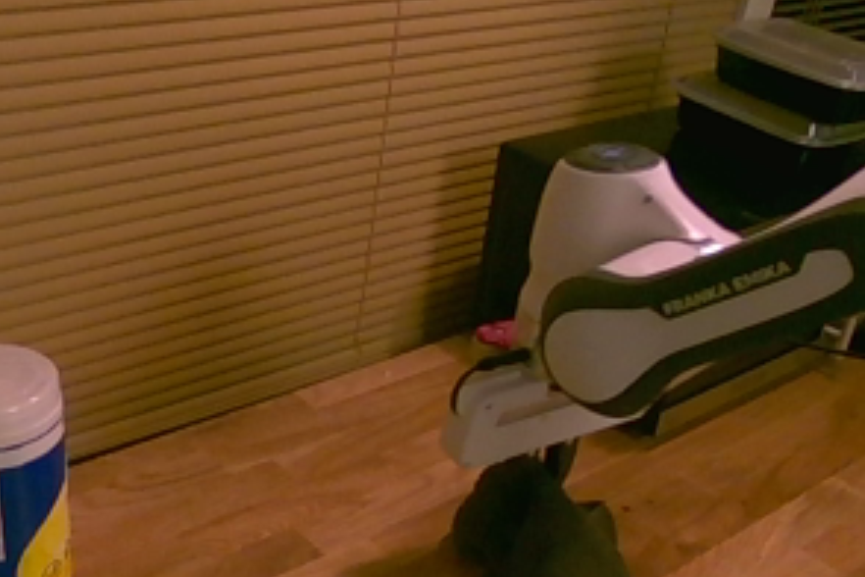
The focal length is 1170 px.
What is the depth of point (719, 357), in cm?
69.7
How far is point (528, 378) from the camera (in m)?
0.910
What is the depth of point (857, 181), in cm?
63.9
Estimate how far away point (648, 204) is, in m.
0.799
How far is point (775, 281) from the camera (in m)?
0.655
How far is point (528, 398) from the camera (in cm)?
91.5
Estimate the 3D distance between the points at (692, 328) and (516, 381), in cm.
22.1
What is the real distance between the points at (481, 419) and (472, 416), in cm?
0.8
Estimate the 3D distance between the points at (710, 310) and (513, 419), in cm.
25.8
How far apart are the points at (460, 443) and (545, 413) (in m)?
0.077
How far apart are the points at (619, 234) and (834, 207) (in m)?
0.195
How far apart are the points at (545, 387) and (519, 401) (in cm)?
2.5
